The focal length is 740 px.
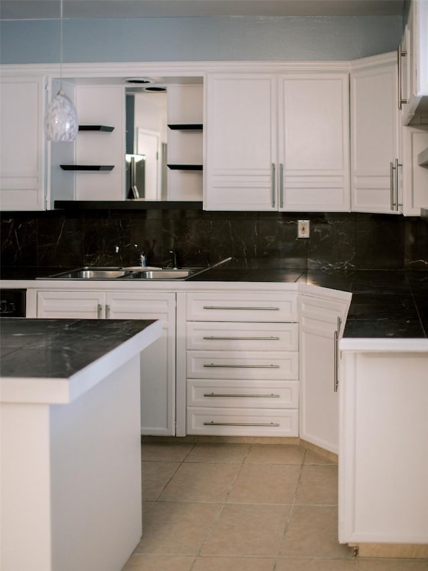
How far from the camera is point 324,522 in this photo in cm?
303

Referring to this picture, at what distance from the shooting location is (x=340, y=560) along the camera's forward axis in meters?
2.66

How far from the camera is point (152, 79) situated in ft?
14.8

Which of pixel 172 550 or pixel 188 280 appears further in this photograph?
pixel 188 280

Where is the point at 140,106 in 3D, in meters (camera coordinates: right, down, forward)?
(-0.47, -1.15, 4.70)

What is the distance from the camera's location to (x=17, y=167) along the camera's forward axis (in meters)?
4.52

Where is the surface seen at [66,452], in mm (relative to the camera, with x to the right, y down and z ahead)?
(-411, 466, 2053)

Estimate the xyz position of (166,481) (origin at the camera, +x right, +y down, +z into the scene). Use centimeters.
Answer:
(-23, 94, 354)

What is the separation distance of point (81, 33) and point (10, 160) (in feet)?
3.13

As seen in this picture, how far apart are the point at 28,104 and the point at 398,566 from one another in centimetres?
332

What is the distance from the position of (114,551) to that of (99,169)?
110 inches

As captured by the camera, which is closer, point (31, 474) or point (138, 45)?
point (31, 474)

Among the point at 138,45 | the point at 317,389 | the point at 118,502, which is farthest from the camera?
the point at 138,45

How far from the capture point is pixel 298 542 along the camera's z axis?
2.84 meters

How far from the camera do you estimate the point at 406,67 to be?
3697 millimetres

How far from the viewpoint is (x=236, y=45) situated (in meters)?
4.61

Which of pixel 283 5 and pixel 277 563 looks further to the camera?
pixel 283 5

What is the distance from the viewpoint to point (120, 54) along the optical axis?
468 cm

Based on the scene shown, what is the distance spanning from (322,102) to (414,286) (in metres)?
1.28

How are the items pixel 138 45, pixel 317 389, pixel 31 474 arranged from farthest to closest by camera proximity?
pixel 138 45
pixel 317 389
pixel 31 474

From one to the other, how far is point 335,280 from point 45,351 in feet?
7.29

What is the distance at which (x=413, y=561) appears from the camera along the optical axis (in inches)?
104

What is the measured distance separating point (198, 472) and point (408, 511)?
52.6 inches
